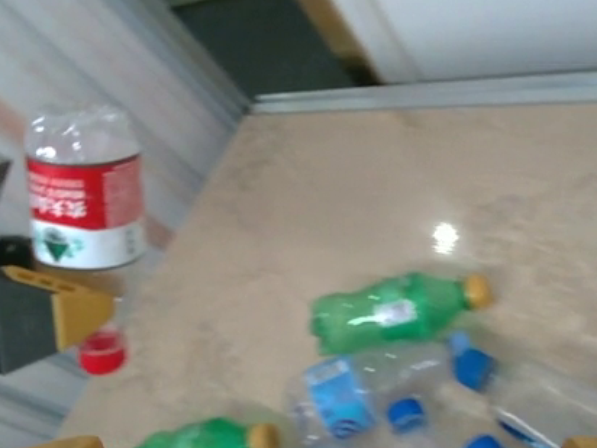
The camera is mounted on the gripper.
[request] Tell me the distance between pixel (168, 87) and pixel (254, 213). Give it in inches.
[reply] 10.6
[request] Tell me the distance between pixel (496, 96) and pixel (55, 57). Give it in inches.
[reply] 22.1
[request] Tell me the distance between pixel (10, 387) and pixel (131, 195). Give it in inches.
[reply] 22.3
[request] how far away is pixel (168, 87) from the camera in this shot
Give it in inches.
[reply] 35.1
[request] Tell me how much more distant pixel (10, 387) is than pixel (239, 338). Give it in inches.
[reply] 4.6
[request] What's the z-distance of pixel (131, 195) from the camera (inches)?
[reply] 13.5
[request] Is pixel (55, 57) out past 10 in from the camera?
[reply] Yes
